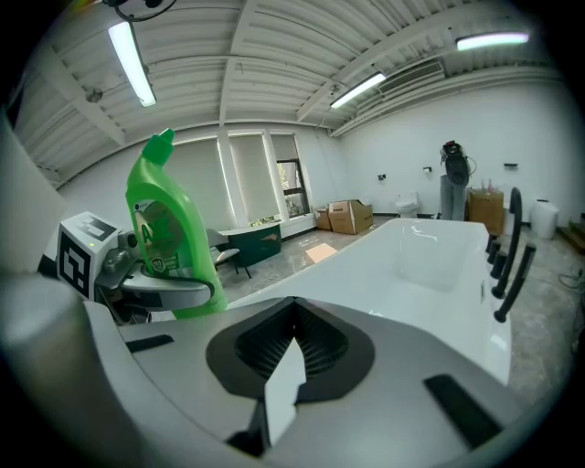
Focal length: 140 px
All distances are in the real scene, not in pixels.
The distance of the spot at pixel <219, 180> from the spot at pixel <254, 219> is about one hundred six centimetres.
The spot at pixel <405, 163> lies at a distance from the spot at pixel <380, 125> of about one hundred six centimetres.
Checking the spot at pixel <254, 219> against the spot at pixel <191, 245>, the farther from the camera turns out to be the spot at pixel <254, 219>.
